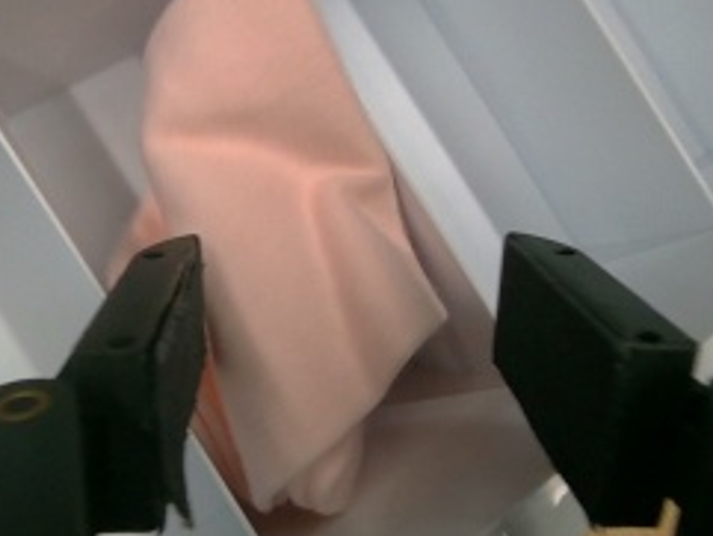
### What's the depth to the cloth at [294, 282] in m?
0.113 metres

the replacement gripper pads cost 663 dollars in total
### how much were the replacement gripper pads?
the replacement gripper pads cost 663 dollars.

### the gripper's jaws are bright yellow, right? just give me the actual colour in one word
black

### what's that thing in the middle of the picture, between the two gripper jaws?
a peach-pink cloth

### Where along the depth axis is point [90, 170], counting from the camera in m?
0.152 metres

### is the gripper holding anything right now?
doesn't look like it, the jaws are open

